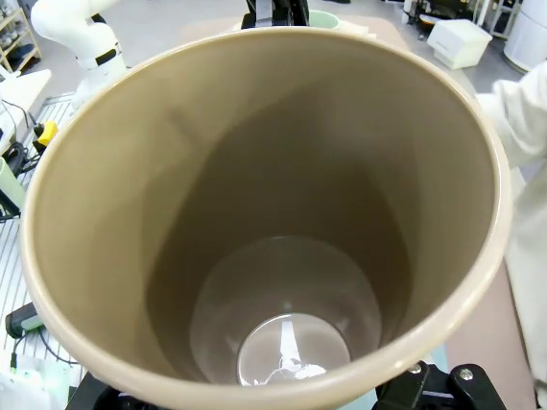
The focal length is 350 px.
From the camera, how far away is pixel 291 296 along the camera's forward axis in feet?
0.514

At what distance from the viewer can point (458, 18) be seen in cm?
231.9

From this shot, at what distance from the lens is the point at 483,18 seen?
229.1 cm

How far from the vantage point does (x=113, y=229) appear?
0.099 m

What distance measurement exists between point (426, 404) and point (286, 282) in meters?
0.086

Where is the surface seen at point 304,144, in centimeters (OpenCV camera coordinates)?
(1.1, -2.2, 12.6)

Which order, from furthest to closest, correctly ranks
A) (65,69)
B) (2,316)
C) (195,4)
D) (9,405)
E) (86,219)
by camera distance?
(195,4)
(65,69)
(2,316)
(9,405)
(86,219)

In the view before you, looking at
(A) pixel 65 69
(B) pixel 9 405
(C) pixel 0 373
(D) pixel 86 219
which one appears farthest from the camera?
(A) pixel 65 69

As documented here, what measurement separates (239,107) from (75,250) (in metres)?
0.072

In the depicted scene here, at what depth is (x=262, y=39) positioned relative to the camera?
0.349 ft

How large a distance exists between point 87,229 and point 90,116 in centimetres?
3.2

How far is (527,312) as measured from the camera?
362mm

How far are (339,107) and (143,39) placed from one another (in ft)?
10.026

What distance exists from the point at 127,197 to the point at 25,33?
3.634 meters

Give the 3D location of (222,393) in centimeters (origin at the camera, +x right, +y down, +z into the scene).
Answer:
(-0.8, 2.8, 4.6)

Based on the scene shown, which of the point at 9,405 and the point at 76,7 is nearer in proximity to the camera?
the point at 9,405

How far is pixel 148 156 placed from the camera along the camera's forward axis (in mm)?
109

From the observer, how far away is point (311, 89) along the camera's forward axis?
11.3 centimetres

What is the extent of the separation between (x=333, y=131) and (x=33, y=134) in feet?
3.278

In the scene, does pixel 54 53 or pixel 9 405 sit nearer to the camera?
pixel 9 405

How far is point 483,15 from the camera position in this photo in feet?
7.454

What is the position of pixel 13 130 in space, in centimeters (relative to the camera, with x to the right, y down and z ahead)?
(-76.7, -22.8, 81.1)

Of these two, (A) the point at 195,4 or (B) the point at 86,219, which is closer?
(B) the point at 86,219
